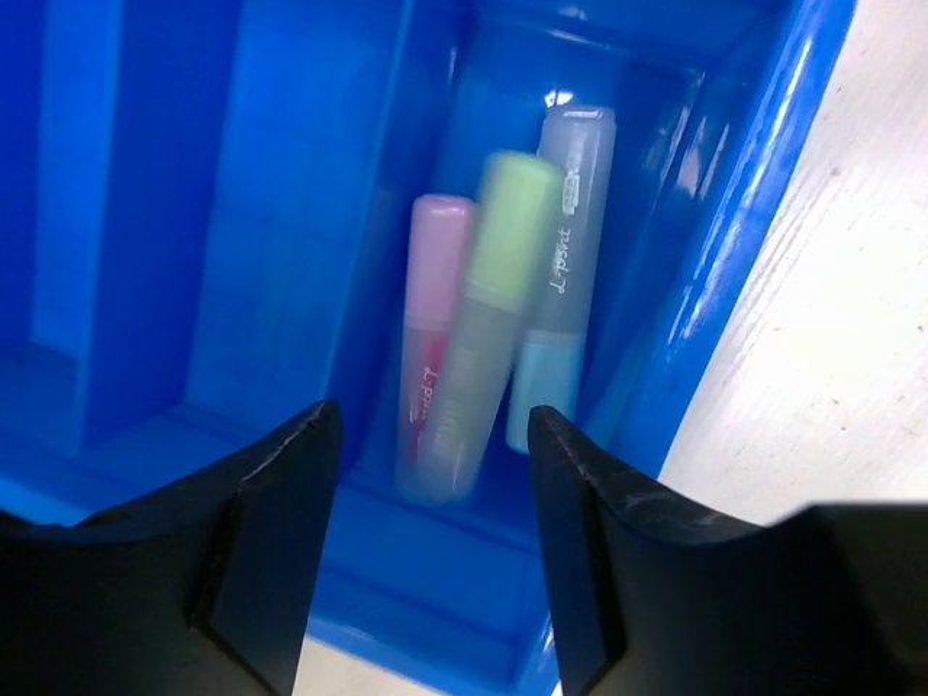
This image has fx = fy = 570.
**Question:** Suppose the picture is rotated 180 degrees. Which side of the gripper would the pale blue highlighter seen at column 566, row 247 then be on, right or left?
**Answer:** left

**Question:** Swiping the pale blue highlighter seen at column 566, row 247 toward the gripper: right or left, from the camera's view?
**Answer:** left

